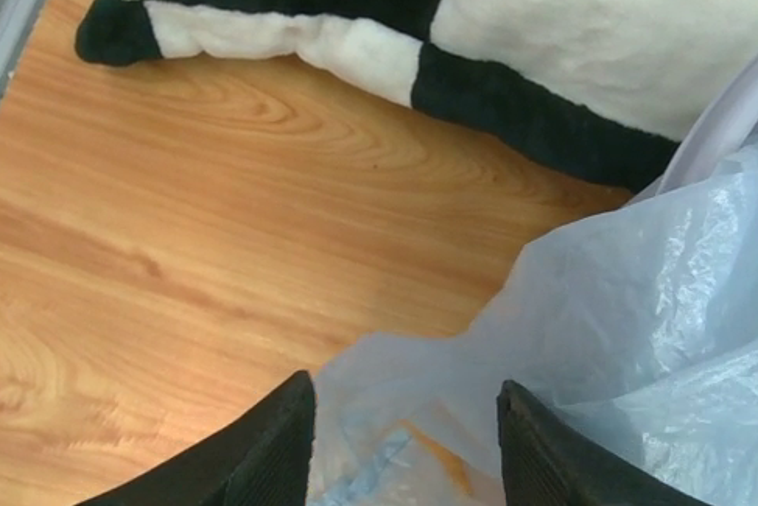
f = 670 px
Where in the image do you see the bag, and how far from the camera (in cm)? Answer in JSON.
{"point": [668, 312], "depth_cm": 12}
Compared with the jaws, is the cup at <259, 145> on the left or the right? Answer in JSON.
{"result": null}
